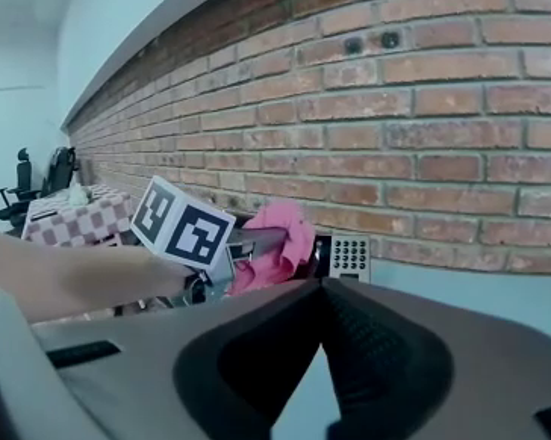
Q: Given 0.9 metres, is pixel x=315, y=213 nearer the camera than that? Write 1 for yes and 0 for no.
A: 1
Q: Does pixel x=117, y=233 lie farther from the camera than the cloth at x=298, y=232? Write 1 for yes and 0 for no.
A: 1
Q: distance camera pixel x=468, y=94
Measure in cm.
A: 23.8 centimetres from the camera.
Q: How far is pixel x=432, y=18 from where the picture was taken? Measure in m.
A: Somewhere near 0.216 metres.
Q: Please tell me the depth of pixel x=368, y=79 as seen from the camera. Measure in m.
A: 0.328 metres or so.
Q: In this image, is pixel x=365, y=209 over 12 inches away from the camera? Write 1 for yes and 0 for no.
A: 1
